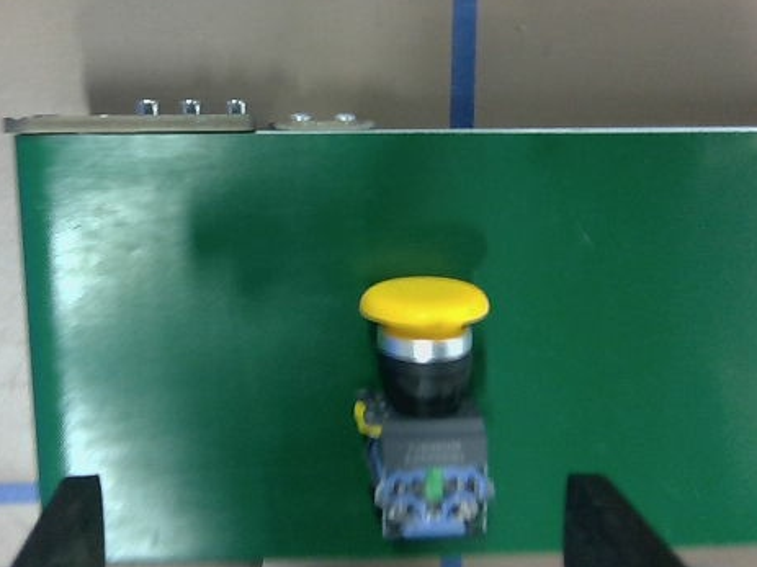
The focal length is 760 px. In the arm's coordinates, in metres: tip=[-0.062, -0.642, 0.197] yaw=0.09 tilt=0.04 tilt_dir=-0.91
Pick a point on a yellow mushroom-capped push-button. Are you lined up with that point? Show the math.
Yellow mushroom-capped push-button: at (414, 306)
Where the gripper would land: (309, 332)
Error right in the image ≈ 0.034 m
Error up in the image ≈ 0.013 m
Image right, in the arm's axes = (cos(yaw), sin(yaw)) = (cos(0.09), sin(0.09)) = (0.996, 0.090)
Image up, in the arm's axes = (-sin(yaw), cos(yaw)) = (-0.090, 0.996)
Move = error right * image right + error up * image up = 0.034 * (0.996, 0.090) + 0.013 * (-0.090, 0.996) = (0.033, 0.016) m
New position = tip + move = (-0.062, -0.642) + (0.033, 0.016) = (-0.029, -0.626) m
Length of the move = sqrt(0.033^2 + 0.016^2) = 0.037 m
Lined up (within 0.02 m)? 0.037 >= 0.02, so no
